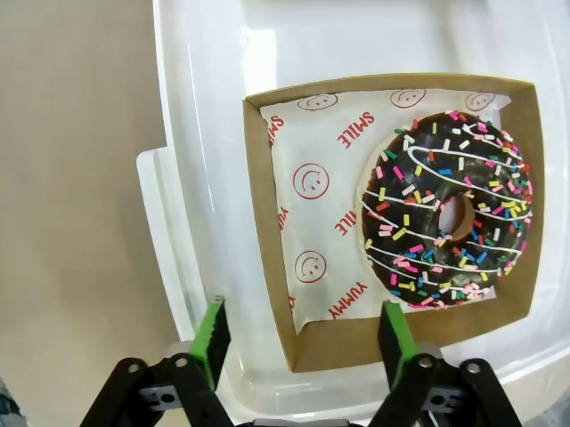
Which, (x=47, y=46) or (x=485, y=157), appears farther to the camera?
(x=47, y=46)

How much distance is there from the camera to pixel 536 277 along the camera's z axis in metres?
0.138

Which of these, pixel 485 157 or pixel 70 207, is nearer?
pixel 485 157

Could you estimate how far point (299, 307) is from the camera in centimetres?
17.4

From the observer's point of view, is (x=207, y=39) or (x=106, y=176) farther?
(x=106, y=176)

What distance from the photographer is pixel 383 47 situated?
142 mm

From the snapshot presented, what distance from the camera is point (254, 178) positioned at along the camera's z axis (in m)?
0.132

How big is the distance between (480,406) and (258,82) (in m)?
0.157

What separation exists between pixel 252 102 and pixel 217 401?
11.0cm

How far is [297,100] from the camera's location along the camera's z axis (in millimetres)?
142

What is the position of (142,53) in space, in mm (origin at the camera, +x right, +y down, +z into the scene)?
(-79, -93, 150)

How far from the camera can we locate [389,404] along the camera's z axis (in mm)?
75

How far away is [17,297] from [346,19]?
298 mm

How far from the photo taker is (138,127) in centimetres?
16.0

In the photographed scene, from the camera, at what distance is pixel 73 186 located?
0.552ft

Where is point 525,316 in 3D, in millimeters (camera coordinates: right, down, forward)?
(139, 55, 146)

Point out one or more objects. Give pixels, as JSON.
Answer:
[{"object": "sprinkled donut", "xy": [450, 214]}]

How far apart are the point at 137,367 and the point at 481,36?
226mm
